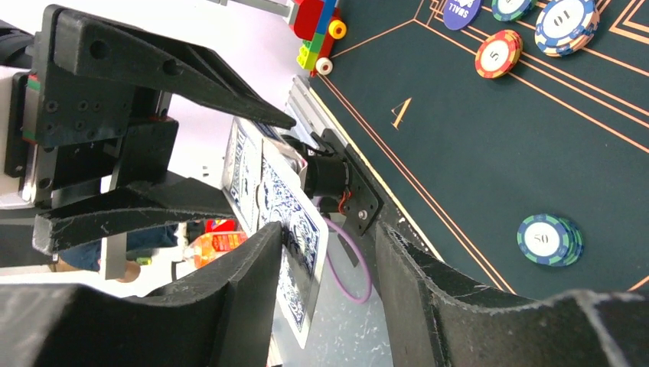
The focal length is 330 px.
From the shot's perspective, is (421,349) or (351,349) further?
(351,349)

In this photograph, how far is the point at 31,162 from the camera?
0.15m

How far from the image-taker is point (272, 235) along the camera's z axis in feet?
0.40

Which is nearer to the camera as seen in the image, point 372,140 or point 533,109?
point 533,109

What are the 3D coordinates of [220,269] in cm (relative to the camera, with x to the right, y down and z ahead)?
(-3.0, 2.2, 8.9)

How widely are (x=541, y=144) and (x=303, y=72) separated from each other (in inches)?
20.40

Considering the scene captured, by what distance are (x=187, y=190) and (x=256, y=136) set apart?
8.0 centimetres

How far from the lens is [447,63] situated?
0.37 meters

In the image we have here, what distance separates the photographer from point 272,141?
0.17 m

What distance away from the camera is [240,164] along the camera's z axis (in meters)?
0.20

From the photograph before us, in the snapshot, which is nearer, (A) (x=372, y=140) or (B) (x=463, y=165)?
(B) (x=463, y=165)

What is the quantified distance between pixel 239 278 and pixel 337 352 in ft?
1.71

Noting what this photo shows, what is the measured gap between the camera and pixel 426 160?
0.39 m

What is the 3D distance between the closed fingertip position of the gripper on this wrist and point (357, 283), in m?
0.37

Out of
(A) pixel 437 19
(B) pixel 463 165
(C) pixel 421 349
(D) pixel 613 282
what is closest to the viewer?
(C) pixel 421 349

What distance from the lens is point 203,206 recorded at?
0.705 ft

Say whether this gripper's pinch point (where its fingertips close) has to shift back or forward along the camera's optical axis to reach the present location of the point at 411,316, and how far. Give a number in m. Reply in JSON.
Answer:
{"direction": "back", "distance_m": 0.065}

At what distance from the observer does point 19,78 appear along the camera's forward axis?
13.7 cm

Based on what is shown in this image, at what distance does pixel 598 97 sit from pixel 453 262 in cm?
19.7

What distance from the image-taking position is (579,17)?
0.800 ft

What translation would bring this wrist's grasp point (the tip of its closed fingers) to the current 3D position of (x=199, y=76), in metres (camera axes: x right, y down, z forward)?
(-0.066, -0.084, 0.024)

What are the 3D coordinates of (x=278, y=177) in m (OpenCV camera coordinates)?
(-0.024, -0.005, 0.153)

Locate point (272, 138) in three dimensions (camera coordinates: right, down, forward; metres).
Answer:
(-0.032, -0.027, 0.182)

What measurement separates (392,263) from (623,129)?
0.24 meters

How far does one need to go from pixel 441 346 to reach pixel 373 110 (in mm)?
445

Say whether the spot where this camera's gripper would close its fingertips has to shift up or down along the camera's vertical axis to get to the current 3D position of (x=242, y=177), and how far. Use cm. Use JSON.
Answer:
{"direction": "up", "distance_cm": 3.3}

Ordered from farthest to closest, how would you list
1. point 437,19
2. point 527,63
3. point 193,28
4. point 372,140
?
point 193,28, point 372,140, point 437,19, point 527,63
